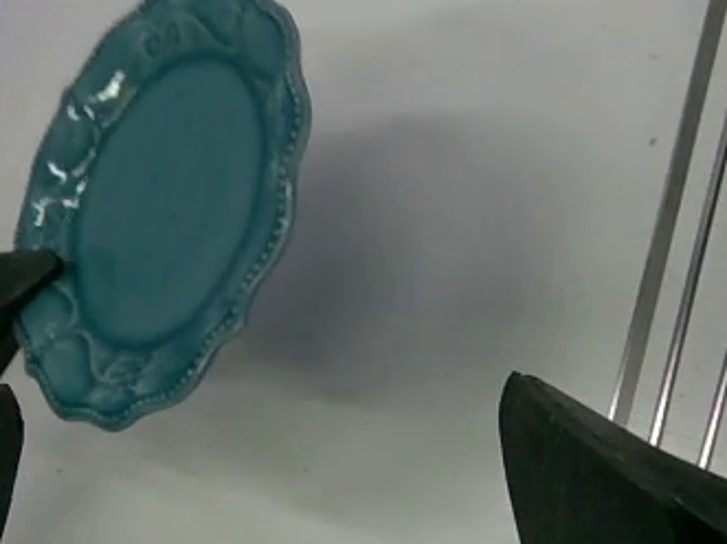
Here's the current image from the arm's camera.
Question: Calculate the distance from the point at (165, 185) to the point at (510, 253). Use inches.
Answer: Approx. 6.3 in.

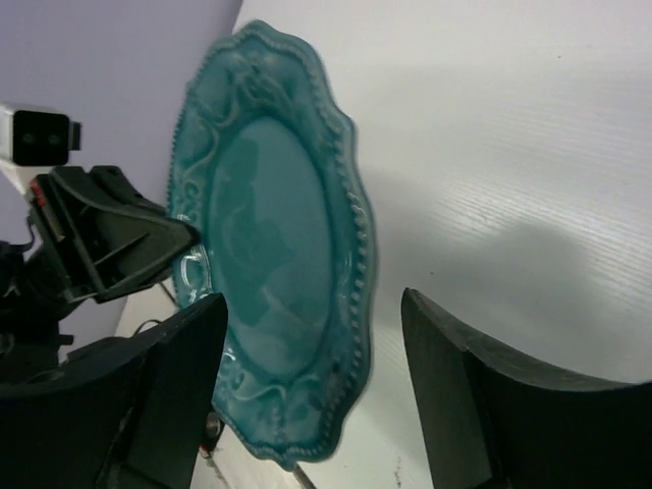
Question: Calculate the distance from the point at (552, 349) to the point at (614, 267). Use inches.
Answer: Approx. 2.5 in.

